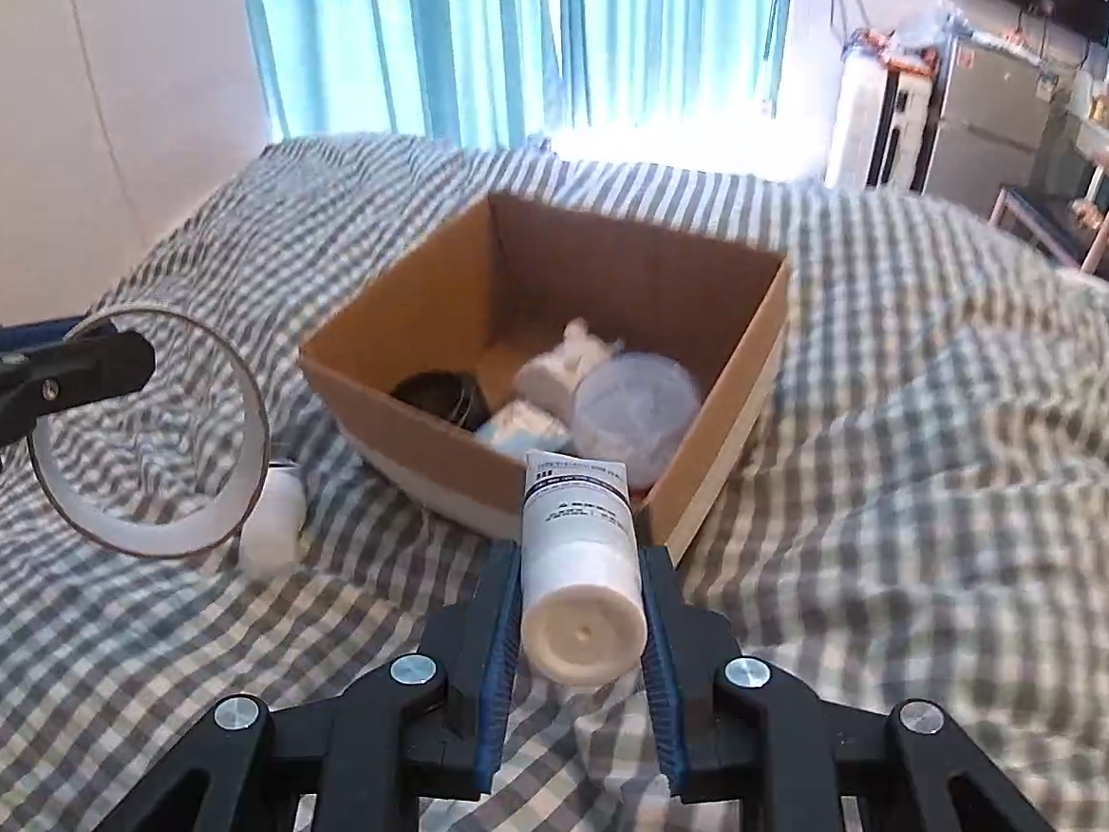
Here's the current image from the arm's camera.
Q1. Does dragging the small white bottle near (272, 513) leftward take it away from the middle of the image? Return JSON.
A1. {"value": "yes"}

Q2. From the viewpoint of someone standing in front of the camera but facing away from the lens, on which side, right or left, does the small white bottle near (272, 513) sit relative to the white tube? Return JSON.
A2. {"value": "left"}

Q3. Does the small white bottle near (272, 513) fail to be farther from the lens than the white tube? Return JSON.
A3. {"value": "no"}

